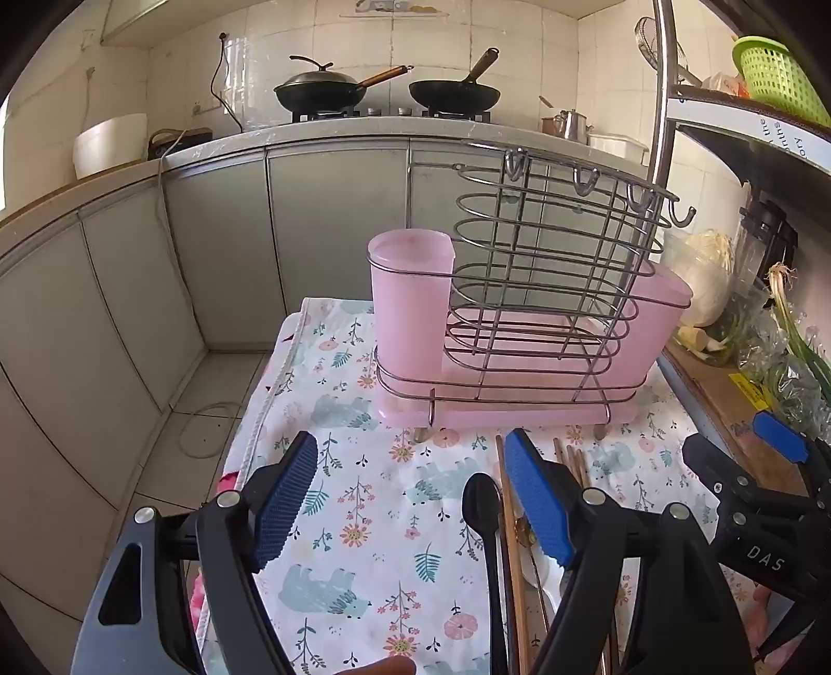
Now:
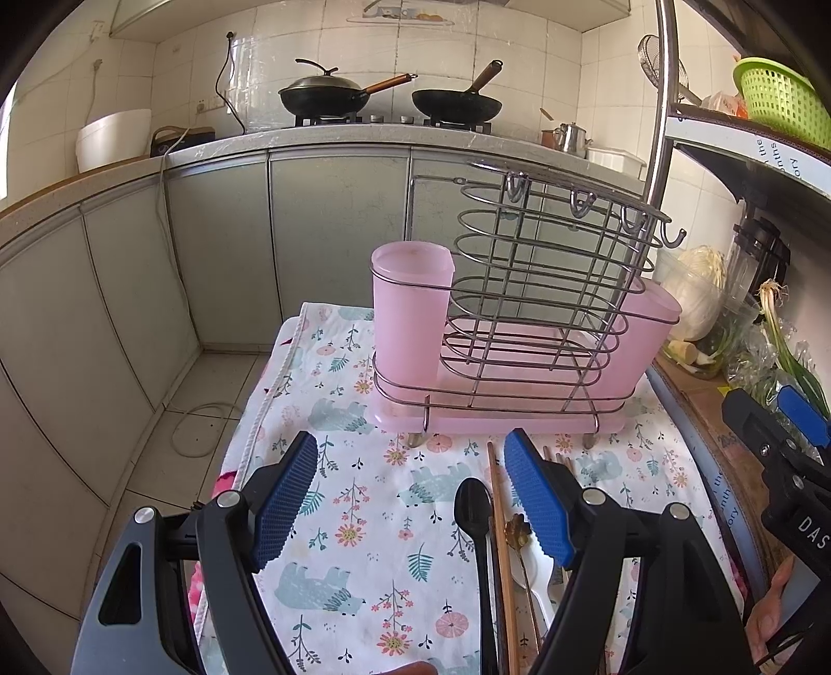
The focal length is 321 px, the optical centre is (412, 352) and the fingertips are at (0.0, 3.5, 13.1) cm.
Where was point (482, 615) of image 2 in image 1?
[491, 616]
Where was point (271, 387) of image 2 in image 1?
[273, 384]
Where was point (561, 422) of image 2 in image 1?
[572, 413]
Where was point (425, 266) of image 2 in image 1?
[424, 254]
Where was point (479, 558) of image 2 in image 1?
[489, 557]
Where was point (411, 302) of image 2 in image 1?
[411, 292]
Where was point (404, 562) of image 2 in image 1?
[411, 562]
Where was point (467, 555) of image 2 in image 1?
[476, 554]
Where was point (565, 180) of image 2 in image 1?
[567, 159]
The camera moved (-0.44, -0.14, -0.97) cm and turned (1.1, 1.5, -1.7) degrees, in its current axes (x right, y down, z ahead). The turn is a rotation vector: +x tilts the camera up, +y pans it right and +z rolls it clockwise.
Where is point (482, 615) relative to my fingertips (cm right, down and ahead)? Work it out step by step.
Same point in image 1: (491, 616)
Lens distortion: too large to triangulate
Depth by eye ≈ 16.5 cm
Right of the camera ≈ 4.9 cm
Down from the camera ≈ 18.5 cm
From the fingertips = (right, down, depth) − fingertips = (4.9, 18.5, 16.5) − (0.0, 3.5, 13.1) = (4.9, 15.0, 3.4) cm
Between the fingers? no
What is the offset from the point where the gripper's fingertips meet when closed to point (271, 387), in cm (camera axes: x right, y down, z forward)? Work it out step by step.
Same point in image 1: (273, 384)
Lens distortion: small
Corrected for the turn = (273, 384) rotated by (-1.1, -1.5, 1.7) degrees = (262, 386)
Parallax in x = 262 − 271 = -9 px, too small to triangulate
Depth by eye ≈ 31.9 cm
Right of the camera ≈ -15.1 cm
Down from the camera ≈ 3.7 cm
From the fingertips = (right, down, depth) − fingertips = (-15.1, 3.7, 31.9) − (0.0, 3.5, 13.1) = (-15.1, 0.2, 18.8) cm
Between the fingers? no
